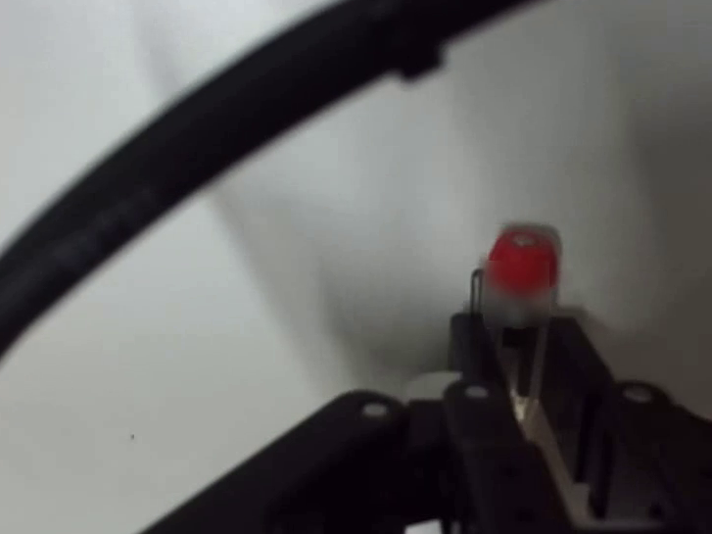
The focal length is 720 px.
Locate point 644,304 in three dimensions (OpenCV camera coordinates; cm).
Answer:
(7.4, 1.0, 18.0)

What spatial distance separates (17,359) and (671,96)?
0.586 ft

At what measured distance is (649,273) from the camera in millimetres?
177

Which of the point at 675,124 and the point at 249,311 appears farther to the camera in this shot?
the point at 249,311

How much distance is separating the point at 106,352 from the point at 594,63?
0.143 meters

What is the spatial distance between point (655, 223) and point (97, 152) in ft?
0.442

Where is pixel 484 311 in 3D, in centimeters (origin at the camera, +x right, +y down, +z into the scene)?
(3.2, 1.1, 17.5)

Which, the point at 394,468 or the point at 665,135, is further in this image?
the point at 665,135

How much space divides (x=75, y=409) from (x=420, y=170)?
0.117 metres

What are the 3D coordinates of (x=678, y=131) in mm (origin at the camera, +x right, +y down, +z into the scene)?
(74, -31, 163)

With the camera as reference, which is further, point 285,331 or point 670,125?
point 285,331

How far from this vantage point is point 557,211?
172 mm

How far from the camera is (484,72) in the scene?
160 millimetres

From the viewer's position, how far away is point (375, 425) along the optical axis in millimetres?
115

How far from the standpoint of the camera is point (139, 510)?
0.217m

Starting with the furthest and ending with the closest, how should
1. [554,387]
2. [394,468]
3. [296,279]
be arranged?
[296,279], [554,387], [394,468]

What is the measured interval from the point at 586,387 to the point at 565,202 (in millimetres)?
53

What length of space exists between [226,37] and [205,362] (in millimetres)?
84

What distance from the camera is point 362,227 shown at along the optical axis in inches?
6.96

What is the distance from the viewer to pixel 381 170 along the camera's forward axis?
6.72 inches

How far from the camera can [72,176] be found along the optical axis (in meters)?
0.176

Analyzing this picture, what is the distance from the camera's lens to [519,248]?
167 mm

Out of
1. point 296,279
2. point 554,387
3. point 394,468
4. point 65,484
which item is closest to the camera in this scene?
point 394,468
